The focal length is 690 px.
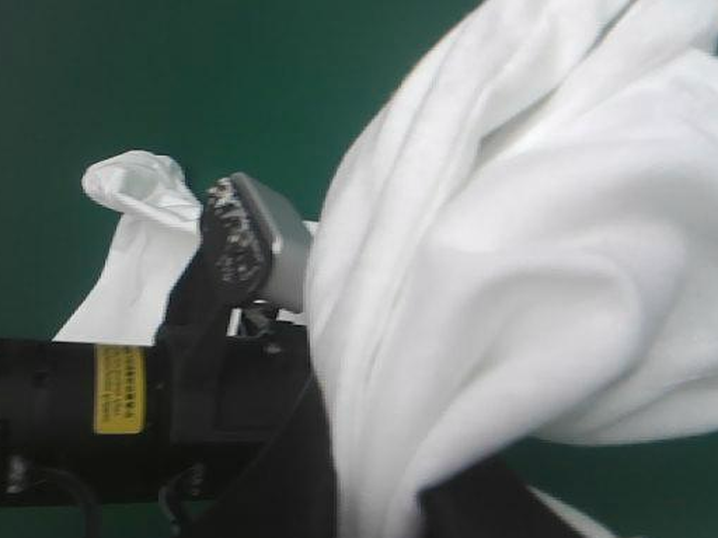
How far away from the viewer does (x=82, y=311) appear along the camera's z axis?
482mm

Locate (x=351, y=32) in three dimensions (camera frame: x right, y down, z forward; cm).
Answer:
(-0.4, -13.7, 39.5)

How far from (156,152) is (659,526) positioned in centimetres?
38.1

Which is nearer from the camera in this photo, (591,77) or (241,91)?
(591,77)

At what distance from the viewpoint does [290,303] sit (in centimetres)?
22.1

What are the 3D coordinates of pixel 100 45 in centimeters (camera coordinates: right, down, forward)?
(-20.3, -17.6, 54.2)

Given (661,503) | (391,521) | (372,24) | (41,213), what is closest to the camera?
(391,521)

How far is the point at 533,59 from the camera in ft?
0.33

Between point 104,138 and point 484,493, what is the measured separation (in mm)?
504

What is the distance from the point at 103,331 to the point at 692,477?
358mm

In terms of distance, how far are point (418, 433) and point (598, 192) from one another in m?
0.04

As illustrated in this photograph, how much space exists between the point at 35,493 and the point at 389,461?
19.4 centimetres

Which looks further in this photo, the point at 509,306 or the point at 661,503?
the point at 661,503

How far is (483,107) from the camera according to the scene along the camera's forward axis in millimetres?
99

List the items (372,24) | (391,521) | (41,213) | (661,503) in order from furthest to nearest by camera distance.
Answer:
1. (41,213)
2. (372,24)
3. (661,503)
4. (391,521)

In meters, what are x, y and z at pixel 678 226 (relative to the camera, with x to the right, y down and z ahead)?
(0.047, -0.006, 0.102)

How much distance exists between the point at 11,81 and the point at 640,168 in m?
0.64

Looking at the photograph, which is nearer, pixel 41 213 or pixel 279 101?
pixel 279 101

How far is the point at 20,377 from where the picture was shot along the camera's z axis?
237mm

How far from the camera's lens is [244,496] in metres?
0.08

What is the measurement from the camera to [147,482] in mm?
252

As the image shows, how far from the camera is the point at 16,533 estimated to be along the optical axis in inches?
20.16

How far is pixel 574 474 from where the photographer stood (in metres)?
0.30
